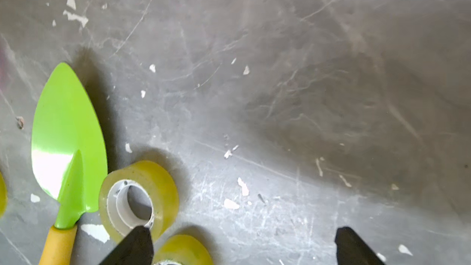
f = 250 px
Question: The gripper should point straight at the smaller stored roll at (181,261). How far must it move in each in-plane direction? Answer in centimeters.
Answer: That's 3.4 cm to the left and 6.3 cm down.

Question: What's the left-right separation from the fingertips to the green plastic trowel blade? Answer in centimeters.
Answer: I'd say 12.7 cm to the left.

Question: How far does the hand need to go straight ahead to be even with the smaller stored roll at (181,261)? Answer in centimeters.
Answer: Approx. 3.2 cm.

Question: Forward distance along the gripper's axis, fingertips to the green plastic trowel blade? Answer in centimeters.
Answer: 9.0 cm or so.

